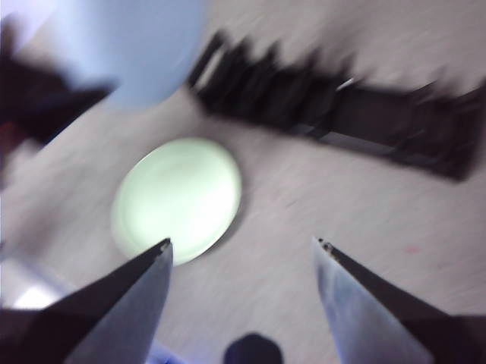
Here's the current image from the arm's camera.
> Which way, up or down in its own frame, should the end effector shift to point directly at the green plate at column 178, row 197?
Down.
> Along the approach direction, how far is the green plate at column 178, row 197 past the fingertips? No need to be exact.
37 cm.
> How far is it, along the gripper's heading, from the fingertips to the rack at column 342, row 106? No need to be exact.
40 cm.
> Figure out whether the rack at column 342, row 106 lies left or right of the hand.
Right.
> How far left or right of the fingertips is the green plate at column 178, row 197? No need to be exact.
Left: 11 cm.
